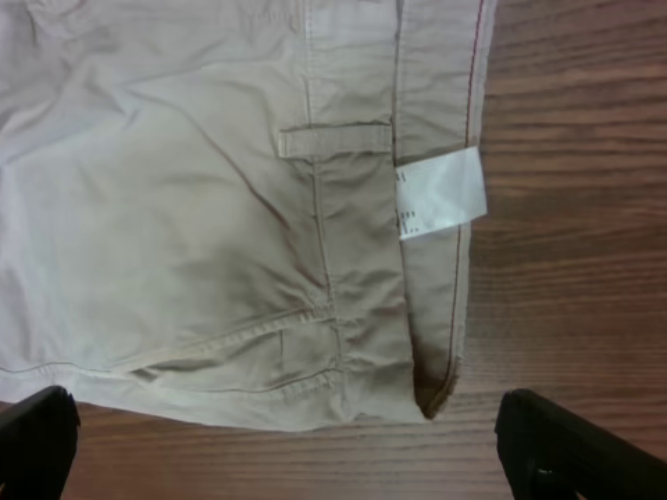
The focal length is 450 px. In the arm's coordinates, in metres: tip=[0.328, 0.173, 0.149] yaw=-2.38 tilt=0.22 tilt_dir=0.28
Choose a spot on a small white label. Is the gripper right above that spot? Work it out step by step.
Small white label: pixel (439, 185)
Where the gripper would land: (344, 220)
Gap right in the picture: about 0.046 m
Gap up in the picture: about 0.021 m
Picture right, in the arm's axes = (cos(yaw), sin(yaw)) = (cos(-2.38), sin(-2.38)) = (-0.724, -0.690)
Picture up, in the arm's axes = (-sin(yaw), cos(yaw)) = (0.690, -0.724)
Move = gap right * picture right + gap up * picture up = 0.046 * (-0.724, -0.690) + 0.021 * (0.690, -0.724) = (-0.019, -0.047) m
Goal = tip + move = (0.328, 0.173) + (-0.019, -0.047) = (0.309, 0.126) m
Length of the move = sqrt((-0.019)^2 + (-0.047)^2) = 0.051 m
Lined up (within 0.02 m)? 0.051 >= 0.02, so no
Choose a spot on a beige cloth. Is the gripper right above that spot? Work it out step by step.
Beige cloth: pixel (121, 231)
Where the gripper would land: (344, 220)
Gap right in the picture: about -0.135 m
Gap up in the picture: about -0.016 m
Picture right, in the arm's axes = (cos(yaw), sin(yaw)) = (cos(-2.38), sin(-2.38)) = (-0.724, -0.690)
Picture up, in the arm's axes = (-sin(yaw), cos(yaw)) = (0.690, -0.724)
Move = gap right * picture right + gap up * picture up = -0.135 * (-0.724, -0.690) + (-0.016) * (0.690, -0.724) = (0.087, 0.105) m
Goal = tip + move = (0.328, 0.173) + (0.087, 0.105) = (0.415, 0.278) m
Length of the move = sqrt(0.087^2 + 0.105^2) = 0.136 m
Lined up (within 0.02 m)? 0.136 >= 0.02, so no
